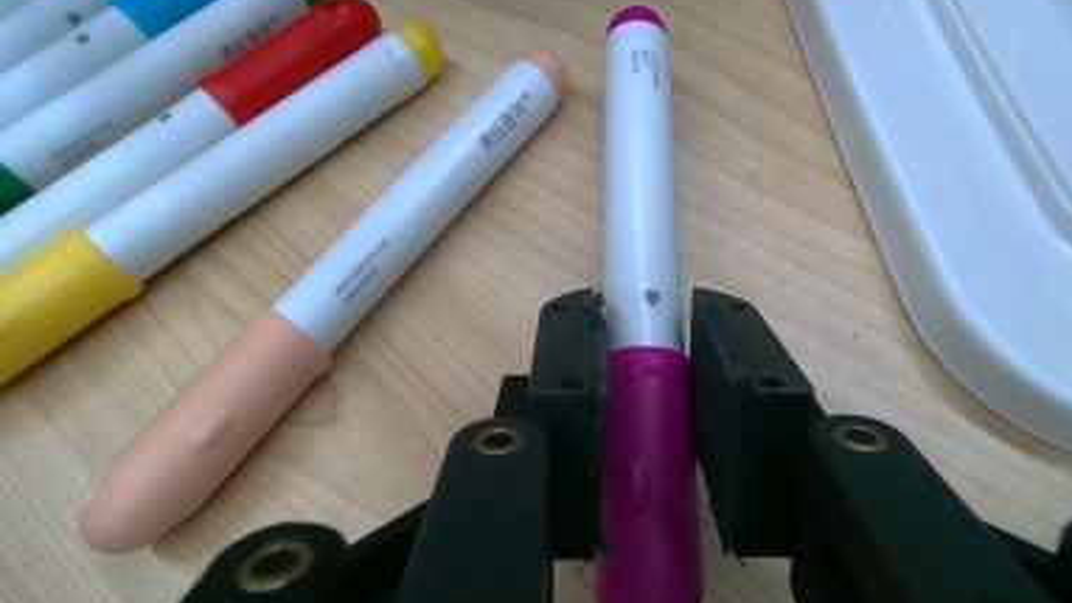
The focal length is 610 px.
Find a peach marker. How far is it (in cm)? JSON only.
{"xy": [338, 281], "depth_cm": 12.3}
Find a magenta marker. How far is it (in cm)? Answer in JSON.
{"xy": [641, 200], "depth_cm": 11.3}
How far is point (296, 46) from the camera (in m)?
0.151
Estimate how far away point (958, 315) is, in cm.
11.9
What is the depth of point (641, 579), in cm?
8.0
